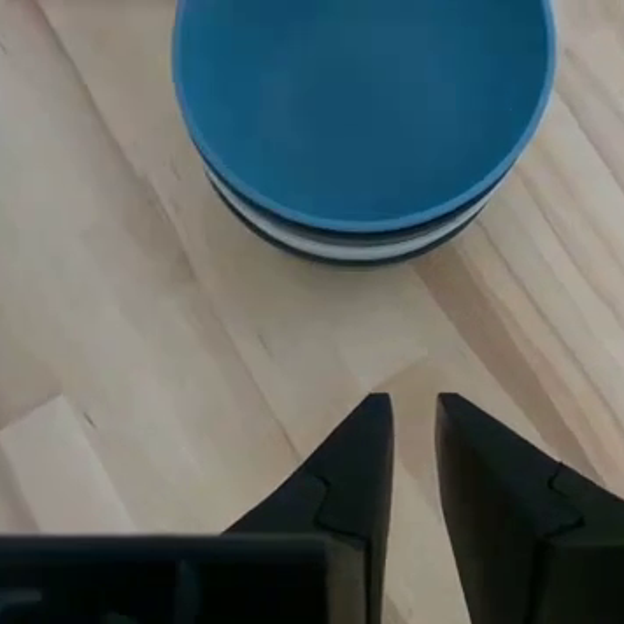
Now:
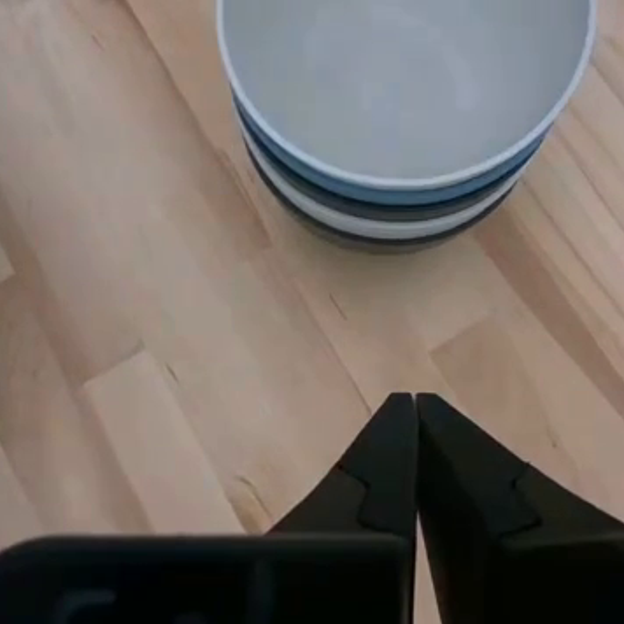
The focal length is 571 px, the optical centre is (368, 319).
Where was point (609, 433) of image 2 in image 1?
hidden
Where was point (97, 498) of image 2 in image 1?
hidden
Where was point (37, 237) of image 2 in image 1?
out of view
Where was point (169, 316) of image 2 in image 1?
[86, 359]
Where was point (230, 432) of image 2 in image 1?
[151, 482]
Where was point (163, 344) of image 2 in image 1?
[80, 389]
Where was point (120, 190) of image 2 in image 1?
[32, 220]
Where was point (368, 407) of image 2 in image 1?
[298, 454]
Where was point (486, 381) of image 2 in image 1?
[422, 424]
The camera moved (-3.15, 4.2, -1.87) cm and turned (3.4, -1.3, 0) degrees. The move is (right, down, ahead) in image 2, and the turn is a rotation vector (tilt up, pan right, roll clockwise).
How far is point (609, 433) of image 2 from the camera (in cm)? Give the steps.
Same point in image 1: hidden, so can't triangulate
Depth by eye ≈ 33.2 cm
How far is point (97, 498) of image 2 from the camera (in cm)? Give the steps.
Same point in image 1: hidden, so can't triangulate
Depth by eye ≈ 30.4 cm
